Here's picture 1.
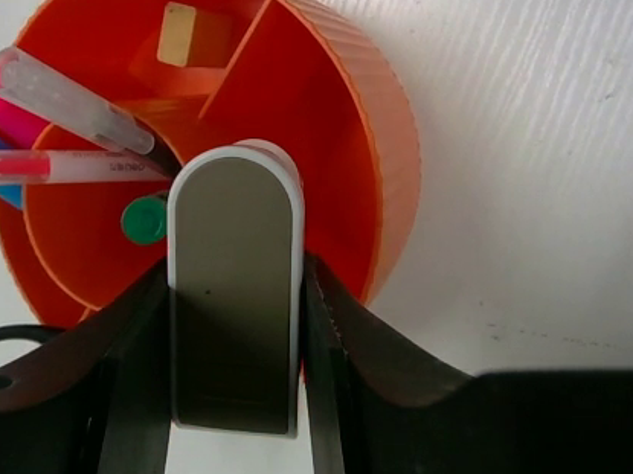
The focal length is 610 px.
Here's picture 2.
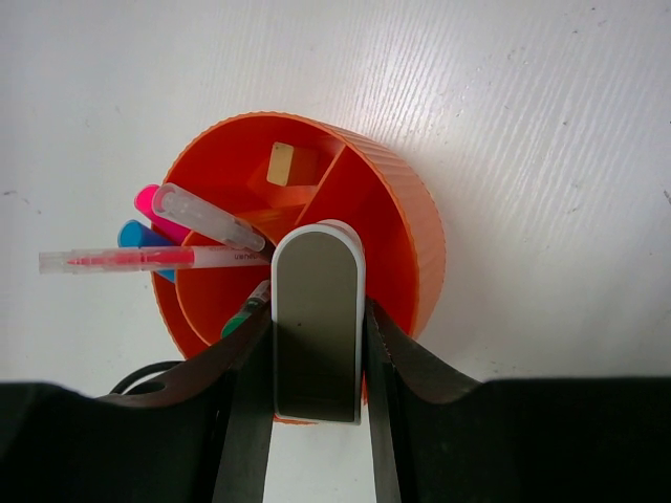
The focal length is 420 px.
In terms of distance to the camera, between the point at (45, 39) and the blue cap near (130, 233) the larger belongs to the point at (45, 39).
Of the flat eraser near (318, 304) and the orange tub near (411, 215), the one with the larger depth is the orange tub.
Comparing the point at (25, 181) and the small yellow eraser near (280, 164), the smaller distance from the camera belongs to the small yellow eraser near (280, 164).
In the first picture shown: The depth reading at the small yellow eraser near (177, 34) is 201 mm.
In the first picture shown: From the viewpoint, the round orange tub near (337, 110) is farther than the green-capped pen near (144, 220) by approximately 65 mm.
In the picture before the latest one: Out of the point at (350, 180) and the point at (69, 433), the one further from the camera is the point at (350, 180).
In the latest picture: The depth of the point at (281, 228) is 171 mm.
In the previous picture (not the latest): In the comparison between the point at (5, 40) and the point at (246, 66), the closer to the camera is the point at (246, 66).
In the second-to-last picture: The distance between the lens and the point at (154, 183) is 200 mm.
